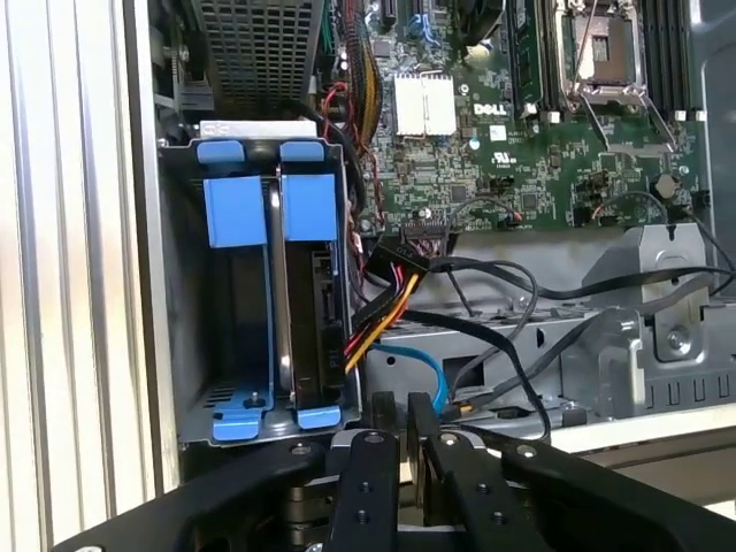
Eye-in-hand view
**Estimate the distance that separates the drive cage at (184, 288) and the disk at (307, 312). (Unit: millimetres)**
It comes to 60 millimetres.

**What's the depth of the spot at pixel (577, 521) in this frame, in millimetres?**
It's roughly 93 millimetres from the lens.

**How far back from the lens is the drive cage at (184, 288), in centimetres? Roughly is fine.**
20 centimetres, roughly.

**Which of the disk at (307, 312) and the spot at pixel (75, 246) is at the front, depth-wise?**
The disk at (307, 312) is the nearer one.

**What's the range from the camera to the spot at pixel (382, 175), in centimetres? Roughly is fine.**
It's roughly 33 centimetres from the lens.

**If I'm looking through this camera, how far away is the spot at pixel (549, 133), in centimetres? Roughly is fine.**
The camera is 35 centimetres from the spot at pixel (549, 133).

